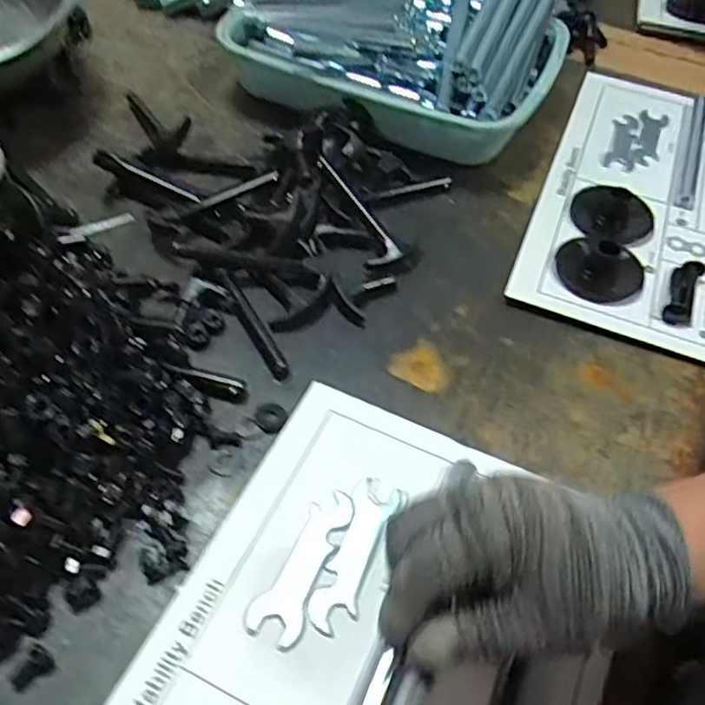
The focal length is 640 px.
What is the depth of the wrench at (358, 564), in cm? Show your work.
Edges: (384, 482), (323, 634)
True size across the view ≈ 9.7 cm
Apparent size = √((384 − 323)² + (634 − 482)²) = 164 px
Distance = focal length × true size / apparent size = 640 × 9.7 / 164 = 37.9 cm
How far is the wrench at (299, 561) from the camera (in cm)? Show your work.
Edges: (351, 499), (278, 647)
True size across the view ≈ 9.6 cm
Apparent size = √((351 − 278)² + (647 − 499)²) = 165 px
Distance = focal length × true size / apparent size = 640 × 9.6 / 165 = 37.2 cm
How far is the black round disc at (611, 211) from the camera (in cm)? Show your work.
Edges: (571, 202), (654, 225)
True size across the view ≈ 7.6 cm
Apparent size = √((654 − 571)² + (225 − 202)²) = 86 px
Distance = focal length × true size / apparent size = 640 × 7.6 / 86 = 56.6 cm
